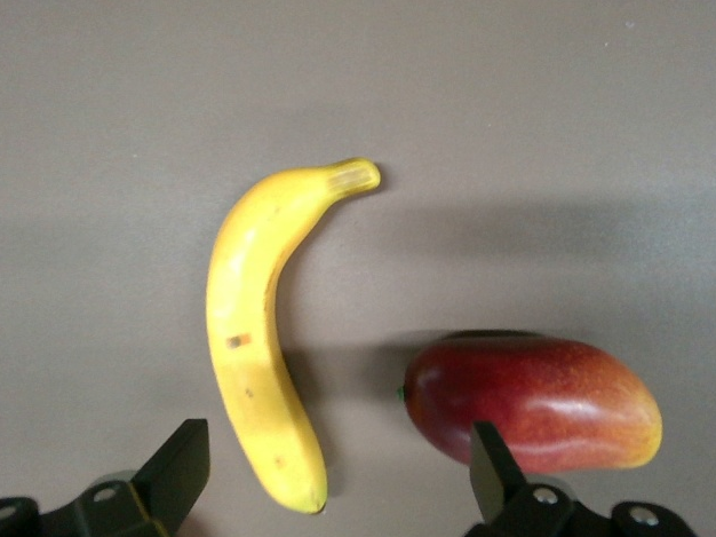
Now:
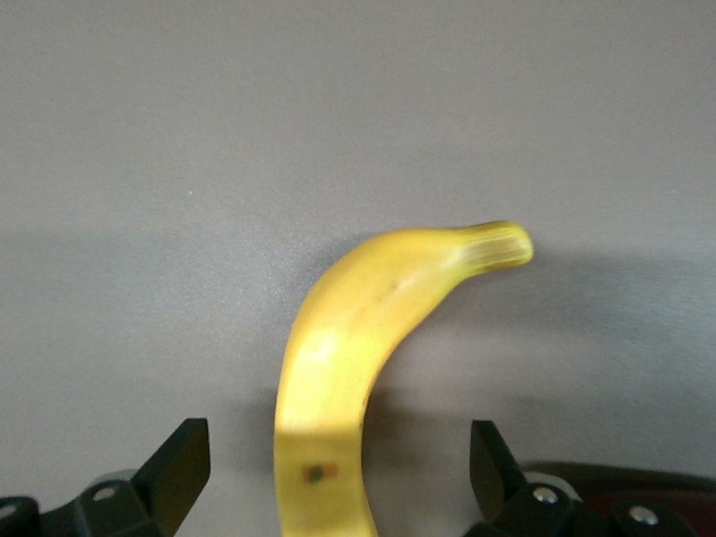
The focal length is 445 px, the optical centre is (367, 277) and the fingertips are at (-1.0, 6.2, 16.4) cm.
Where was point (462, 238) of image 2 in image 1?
[326, 172]
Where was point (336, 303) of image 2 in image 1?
[239, 226]
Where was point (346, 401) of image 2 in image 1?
[253, 293]
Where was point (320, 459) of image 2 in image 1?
[238, 332]
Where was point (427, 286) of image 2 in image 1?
[302, 209]
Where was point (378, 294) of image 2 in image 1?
[266, 217]
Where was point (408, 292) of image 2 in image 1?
[288, 214]
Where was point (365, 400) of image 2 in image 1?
[267, 292]
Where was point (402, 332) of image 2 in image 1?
[290, 244]
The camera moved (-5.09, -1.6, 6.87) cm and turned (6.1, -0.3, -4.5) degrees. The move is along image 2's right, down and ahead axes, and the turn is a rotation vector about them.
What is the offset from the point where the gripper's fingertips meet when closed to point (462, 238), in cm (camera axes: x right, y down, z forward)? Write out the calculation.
In image 1: (326, 172)
Lens distortion: small
Corrected for the turn = (326, 172) rotated by (-6.1, 0.3, 4.5) degrees = (335, 218)
Disparity in x = 335 - 462 = -127 px
Pixels from centre = 335 - 367 = -32 px
Depth = (focal length * move right - pixels from centre * move ahead) / disparity = (445 * (-5.09) - (-32) * 6.87) / (-127) = (-2265.05 - (-219.84)) / (-127) = -2045.21 / (-127) = 16.1 cm
Right of the camera = (x - centre x) * depth / focal length = (462 - 367) * 16.1 / 445 = 3.4 cm
Down from the camera = (y - centre y) * depth / focal length = (238 - 277) * 16.1 / 445 = -1.4 cm
Offset = (right, down, depth) - fingertips = (3.4, -1.4, 16.1) - (-1.0, 6.2, 16.4) = (4.4, -7.6, -0.3) cm
If I closed now, would that point be between the fingertips? no
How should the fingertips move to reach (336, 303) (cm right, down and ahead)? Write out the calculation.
In image 1: (239, 226)
Lens distortion: small
Corrected for the turn = (239, 226) rotated by (-6.1, 0.3, 4.5) degrees = (245, 264)
Disparity in x = 245 - 336 = -91 px
Pixels from centre = 245 - 367 = -122 px
Depth = (focal length * move right - pixels from centre * move ahead) / disparity = (445 * (-5.09) - (-122) * 6.87) / (-91) = (-2265.05 - (-838.14)) / (-91) = -1426.91 / (-91) = 15.7 cm
Right of the camera = (x - centre x) * depth / focal length = (336 - 367) * 15.7 / 445 = -1.1 cm
Down from the camera = (y - centre y) * depth / focal length = (303 - 277) * 15.7 / 445 = 0.9 cm
Offset = (right, down, depth) - fingertips = (-1.1, 0.9, 15.7) - (-1.0, 6.2, 16.4) = (-0.1, -5.3, -0.7) cm
If I closed now, would that point be between the fingertips? no
